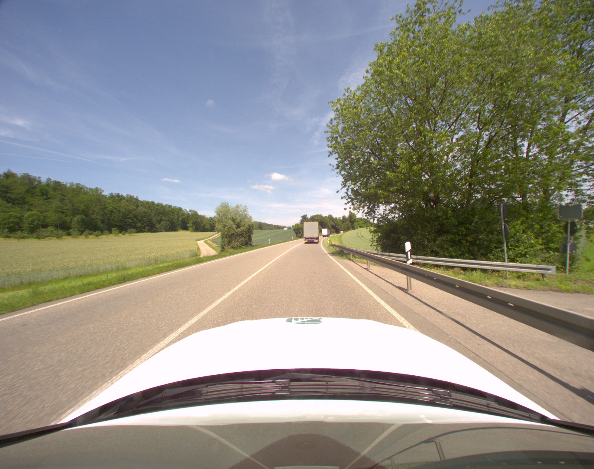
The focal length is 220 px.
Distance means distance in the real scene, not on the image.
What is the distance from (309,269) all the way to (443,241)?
7.17 metres

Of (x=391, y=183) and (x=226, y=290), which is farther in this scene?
(x=391, y=183)

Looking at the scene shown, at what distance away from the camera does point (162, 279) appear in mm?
8176

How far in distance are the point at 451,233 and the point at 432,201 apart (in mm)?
4221

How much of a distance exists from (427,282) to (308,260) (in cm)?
898

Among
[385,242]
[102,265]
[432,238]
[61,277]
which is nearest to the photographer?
[432,238]

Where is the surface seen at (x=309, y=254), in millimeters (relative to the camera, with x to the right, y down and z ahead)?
(682, 1673, 17872)

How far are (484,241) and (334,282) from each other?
832 centimetres

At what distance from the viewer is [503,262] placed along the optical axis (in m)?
8.72

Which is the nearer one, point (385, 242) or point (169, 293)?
point (169, 293)

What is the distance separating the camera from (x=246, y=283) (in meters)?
7.10

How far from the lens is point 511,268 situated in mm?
8579

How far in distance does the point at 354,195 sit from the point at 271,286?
32.6 ft

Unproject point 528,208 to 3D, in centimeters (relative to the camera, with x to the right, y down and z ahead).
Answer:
(1209, -130, 1180)

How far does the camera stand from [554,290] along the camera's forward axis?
7385mm

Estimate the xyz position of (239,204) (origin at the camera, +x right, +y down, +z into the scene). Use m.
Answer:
(-10.85, -4.89, 38.89)

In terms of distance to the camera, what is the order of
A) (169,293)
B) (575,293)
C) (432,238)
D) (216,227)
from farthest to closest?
1. (216,227)
2. (432,238)
3. (575,293)
4. (169,293)

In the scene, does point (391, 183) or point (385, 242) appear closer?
point (391, 183)

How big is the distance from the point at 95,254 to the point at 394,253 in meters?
45.5

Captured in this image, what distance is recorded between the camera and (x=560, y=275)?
8.71m

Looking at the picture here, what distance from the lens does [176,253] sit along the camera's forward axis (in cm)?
3085

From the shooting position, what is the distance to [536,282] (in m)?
7.97

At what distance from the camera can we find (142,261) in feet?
80.8
